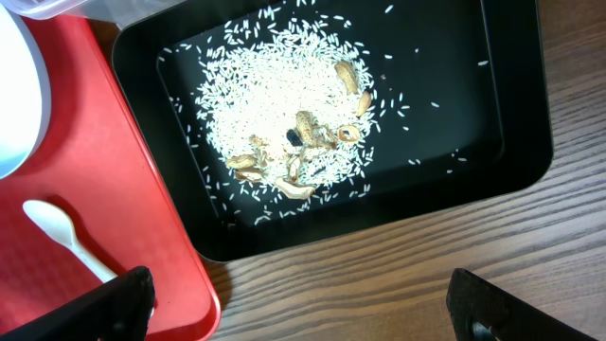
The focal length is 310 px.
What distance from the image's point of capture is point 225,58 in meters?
0.240

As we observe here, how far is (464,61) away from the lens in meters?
0.225

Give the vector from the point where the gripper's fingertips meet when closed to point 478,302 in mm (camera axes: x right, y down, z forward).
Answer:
(46, -1, -16)

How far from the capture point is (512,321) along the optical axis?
6.7cm

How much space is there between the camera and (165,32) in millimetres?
225

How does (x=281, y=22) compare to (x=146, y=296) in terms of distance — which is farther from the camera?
(x=281, y=22)

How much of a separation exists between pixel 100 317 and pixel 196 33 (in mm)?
220

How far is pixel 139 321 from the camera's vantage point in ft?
0.285

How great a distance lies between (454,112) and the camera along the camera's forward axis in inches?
9.26

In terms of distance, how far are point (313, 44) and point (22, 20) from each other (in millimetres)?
221

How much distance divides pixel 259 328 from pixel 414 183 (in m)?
0.211

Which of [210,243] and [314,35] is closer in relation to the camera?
[314,35]

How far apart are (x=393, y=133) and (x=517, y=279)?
0.176 metres

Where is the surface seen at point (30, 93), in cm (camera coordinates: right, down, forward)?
(-23.1, -6.6, 26.1)

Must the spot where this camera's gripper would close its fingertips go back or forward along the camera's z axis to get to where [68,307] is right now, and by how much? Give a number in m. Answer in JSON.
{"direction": "back", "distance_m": 0.029}

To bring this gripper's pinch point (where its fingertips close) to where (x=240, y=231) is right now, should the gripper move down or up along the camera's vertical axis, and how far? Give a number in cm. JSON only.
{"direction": "down", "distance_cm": 2.1}

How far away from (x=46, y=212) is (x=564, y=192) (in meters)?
0.454

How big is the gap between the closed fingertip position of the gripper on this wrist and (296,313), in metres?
0.234

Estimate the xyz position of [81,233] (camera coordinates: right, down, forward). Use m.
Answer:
(-0.215, 0.063, 0.299)

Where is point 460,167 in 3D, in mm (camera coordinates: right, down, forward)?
(130, -2, 247)

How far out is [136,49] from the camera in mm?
223

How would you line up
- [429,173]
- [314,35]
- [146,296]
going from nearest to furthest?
[146,296]
[314,35]
[429,173]

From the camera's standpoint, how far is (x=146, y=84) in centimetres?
23.6

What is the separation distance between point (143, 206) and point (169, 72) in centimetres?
12.4

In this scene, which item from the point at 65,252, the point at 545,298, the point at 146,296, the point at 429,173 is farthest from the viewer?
the point at 65,252

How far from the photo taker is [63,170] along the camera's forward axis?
28.2cm

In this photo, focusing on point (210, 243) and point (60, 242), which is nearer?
point (210, 243)
